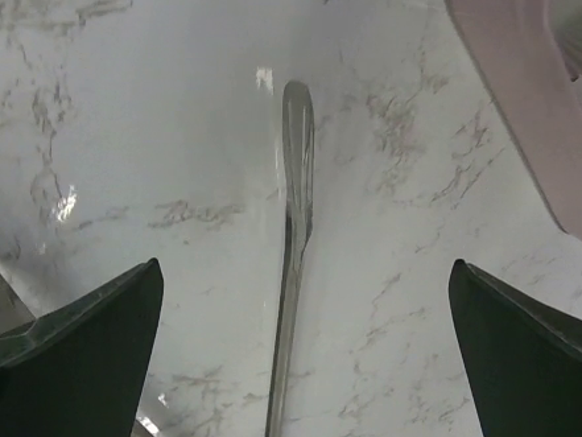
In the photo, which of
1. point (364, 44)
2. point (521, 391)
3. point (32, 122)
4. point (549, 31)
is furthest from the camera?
point (364, 44)

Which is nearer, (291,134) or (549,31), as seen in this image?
(549,31)

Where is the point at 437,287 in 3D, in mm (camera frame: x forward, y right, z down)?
(283, 81, 38)

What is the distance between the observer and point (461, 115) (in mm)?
238

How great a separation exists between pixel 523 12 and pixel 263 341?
187 millimetres

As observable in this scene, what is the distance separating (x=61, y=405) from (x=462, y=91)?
0.671 ft

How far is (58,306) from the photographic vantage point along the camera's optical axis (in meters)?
0.223

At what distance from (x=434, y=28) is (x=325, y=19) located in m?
0.050

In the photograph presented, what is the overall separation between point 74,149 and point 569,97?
183 mm

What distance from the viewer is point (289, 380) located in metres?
0.282

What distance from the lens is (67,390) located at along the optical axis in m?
0.097

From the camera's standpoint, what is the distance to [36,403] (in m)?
0.086

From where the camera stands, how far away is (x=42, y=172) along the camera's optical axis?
7.72 inches

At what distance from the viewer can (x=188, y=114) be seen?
0.661ft

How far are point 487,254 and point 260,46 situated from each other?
0.171m

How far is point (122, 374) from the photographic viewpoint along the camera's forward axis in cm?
12.3

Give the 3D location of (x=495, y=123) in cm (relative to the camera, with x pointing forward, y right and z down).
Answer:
(24.5, 9.9, -4.6)

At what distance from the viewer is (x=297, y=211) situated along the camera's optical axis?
0.236 metres

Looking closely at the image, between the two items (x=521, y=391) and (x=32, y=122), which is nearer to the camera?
(x=521, y=391)

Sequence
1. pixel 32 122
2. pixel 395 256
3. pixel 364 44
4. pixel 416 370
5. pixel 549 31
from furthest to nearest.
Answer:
pixel 416 370, pixel 395 256, pixel 364 44, pixel 32 122, pixel 549 31

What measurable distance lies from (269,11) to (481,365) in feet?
0.470

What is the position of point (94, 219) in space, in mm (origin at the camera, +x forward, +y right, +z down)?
(210, -79, 0)
